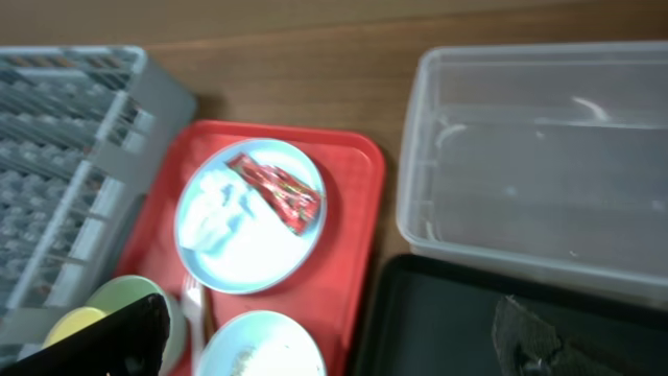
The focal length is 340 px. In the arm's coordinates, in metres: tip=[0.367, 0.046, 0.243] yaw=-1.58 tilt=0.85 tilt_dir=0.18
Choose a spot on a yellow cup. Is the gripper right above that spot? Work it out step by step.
Yellow cup: pixel (79, 318)
Spot straight below the gripper: (386, 325)
Gap right in the image ≈ -0.278 m
Gap up in the image ≈ 0.002 m
Image right, in the arm's axes = (cos(yaw), sin(yaw)) = (cos(-1.58), sin(-1.58)) = (-0.009, -1.000)
Image up, in the arm's axes = (-sin(yaw), cos(yaw)) = (1.000, -0.009)
Move = gap right · image right + gap up · image up = -0.278 · (-0.009, -1.000) + 0.002 · (1.000, -0.009) = (0.005, 0.278) m
New position = tip + move = (0.367, 0.046) + (0.005, 0.278) = (0.372, 0.324) m
Length of the move = √(0.005² + 0.278²) = 0.278 m
Lined up (within 0.02 m)? 0.278 ≥ 0.02, so no
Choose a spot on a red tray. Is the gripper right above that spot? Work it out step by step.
Red tray: pixel (316, 297)
Spot straight below the gripper: (386, 325)
Gap right in the image ≈ -0.070 m
Gap up in the image ≈ 0.027 m
Image right, in the arm's axes = (cos(yaw), sin(yaw)) = (cos(-1.58), sin(-1.58)) = (-0.009, -1.000)
Image up, in the arm's axes = (-sin(yaw), cos(yaw)) = (1.000, -0.009)
Move = gap right · image right + gap up · image up = -0.070 · (-0.009, -1.000) + 0.027 · (1.000, -0.009) = (0.028, 0.070) m
New position = tip + move = (0.367, 0.046) + (0.028, 0.070) = (0.395, 0.116) m
Length of the move = √(0.028² + 0.070²) = 0.075 m
Lined up (within 0.02 m)? 0.075 ≥ 0.02, so no
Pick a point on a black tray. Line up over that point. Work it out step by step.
Black tray: pixel (428, 334)
Spot straight below the gripper: (386, 325)
Gap right in the image ≈ 0.037 m
Gap up in the image ≈ -0.008 m
Image right, in the arm's axes = (cos(yaw), sin(yaw)) = (cos(-1.58), sin(-1.58)) = (-0.009, -1.000)
Image up, in the arm's axes = (-sin(yaw), cos(yaw)) = (1.000, -0.009)
Move = gap right · image right + gap up · image up = 0.037 · (-0.009, -1.000) + (-0.008) · (1.000, -0.009) = (-0.008, -0.037) m
New position = tip + move = (0.367, 0.046) + (-0.008, -0.037) = (0.359, 0.009) m
Length of the move = √((-0.008)² + (-0.037)²) = 0.038 m
Already lined up (within 0.02 m)? 0.038 ≥ 0.02, so no
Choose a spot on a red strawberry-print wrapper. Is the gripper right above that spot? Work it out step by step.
Red strawberry-print wrapper: pixel (290, 197)
Spot straight below the gripper: (386, 325)
Gap right in the image ≈ -0.100 m
Gap up in the image ≈ 0.133 m
Image right, in the arm's axes = (cos(yaw), sin(yaw)) = (cos(-1.58), sin(-1.58)) = (-0.009, -1.000)
Image up, in the arm's axes = (-sin(yaw), cos(yaw)) = (1.000, -0.009)
Move = gap right · image right + gap up · image up = -0.100 · (-0.009, -1.000) + 0.133 · (1.000, -0.009) = (0.134, 0.099) m
New position = tip + move = (0.367, 0.046) + (0.134, 0.099) = (0.501, 0.145) m
Length of the move = √(0.134² + 0.099²) = 0.167 m
Lined up (within 0.02 m)? 0.167 ≥ 0.02, so no
